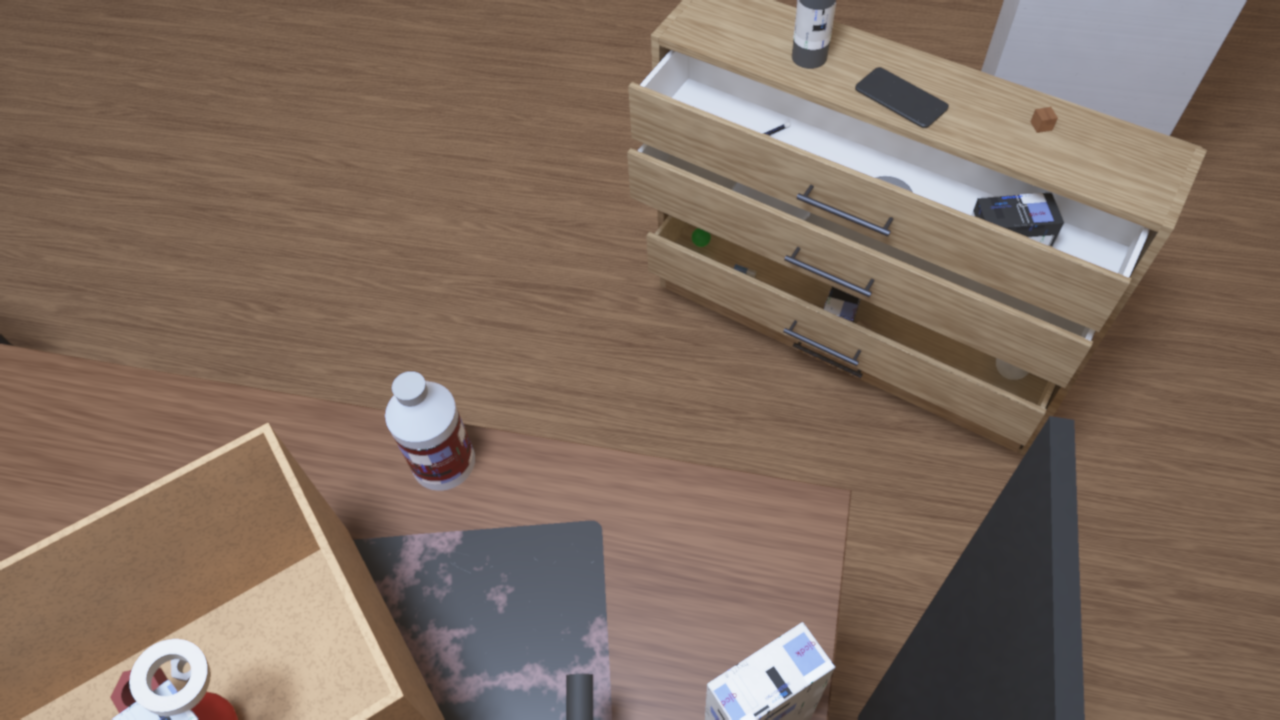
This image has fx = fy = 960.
So how far away from us is the bottle @ (429,432) in this picture?

0.90 metres.

What depth does the camera see the spot at (355,32) at?

Around 2.80 metres.

If I drew a straight line from the bottle @ (429,432) to the spot at (1058,387), how long would it be?

About 1.35 metres, straight-line.

Roughly how far is the spot at (229,670) from the spot at (355,32) in the actual scene?

Around 2.32 metres, point to point.

